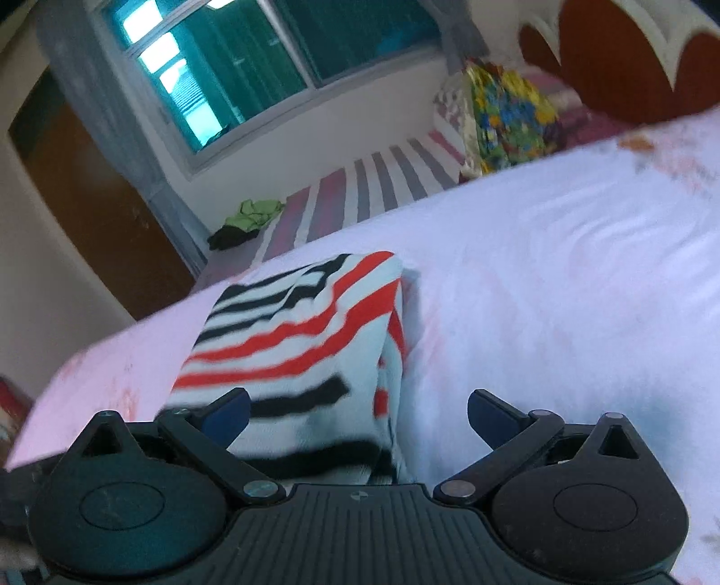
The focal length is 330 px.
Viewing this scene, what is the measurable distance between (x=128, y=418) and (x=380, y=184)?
1.21 metres

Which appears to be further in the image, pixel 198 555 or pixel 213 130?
pixel 213 130

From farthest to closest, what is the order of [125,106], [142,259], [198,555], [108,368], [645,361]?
1. [142,259]
2. [125,106]
3. [108,368]
4. [645,361]
5. [198,555]

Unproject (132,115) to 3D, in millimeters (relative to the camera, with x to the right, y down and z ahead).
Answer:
(-1314, -1115, 1327)

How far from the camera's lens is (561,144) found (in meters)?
0.92

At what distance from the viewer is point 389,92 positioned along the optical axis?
1490 millimetres

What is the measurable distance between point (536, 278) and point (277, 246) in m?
1.16

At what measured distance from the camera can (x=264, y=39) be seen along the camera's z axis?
1.29 metres

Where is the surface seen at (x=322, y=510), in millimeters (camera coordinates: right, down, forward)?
(-7, 36, 52)

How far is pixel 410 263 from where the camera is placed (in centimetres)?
36.1

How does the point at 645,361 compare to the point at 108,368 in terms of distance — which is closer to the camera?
the point at 645,361

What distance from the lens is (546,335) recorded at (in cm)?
22.7

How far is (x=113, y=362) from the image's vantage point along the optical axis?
21.95 inches

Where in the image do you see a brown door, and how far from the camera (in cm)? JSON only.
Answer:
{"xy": [90, 216], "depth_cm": 168.7}

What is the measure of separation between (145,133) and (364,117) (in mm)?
1284

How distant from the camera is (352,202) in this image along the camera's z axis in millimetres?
1280

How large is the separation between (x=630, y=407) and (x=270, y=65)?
197.4 centimetres

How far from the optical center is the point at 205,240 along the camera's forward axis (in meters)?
1.85
